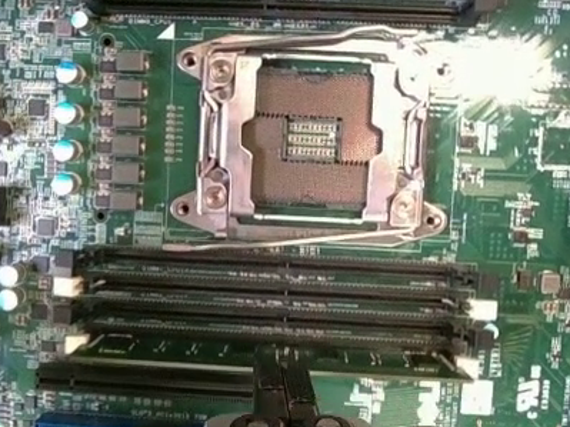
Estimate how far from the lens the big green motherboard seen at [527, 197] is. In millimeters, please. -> 215
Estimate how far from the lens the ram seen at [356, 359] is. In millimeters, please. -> 208
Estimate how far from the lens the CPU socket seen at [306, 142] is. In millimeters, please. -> 211
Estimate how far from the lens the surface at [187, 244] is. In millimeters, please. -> 199
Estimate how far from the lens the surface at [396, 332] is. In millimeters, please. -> 214
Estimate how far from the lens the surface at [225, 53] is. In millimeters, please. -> 208
